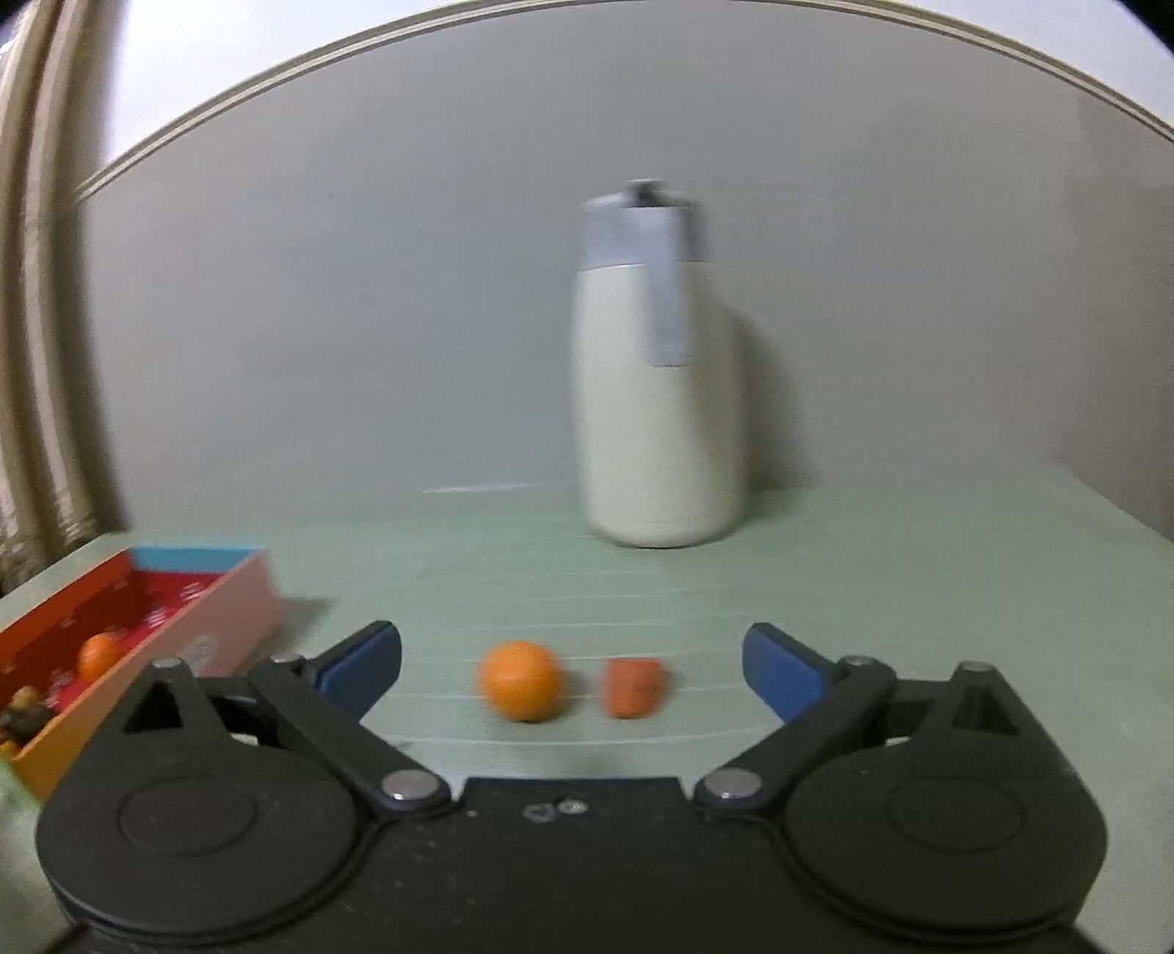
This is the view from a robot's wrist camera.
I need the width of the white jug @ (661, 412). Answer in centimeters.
roughly 13.2cm
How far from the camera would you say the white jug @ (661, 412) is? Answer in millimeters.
roughly 371mm
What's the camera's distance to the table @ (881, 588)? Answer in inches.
roughly 12.3in
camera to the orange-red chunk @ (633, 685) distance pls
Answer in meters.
roughly 0.239m
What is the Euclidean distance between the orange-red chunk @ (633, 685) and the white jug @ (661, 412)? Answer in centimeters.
roughly 19.9cm
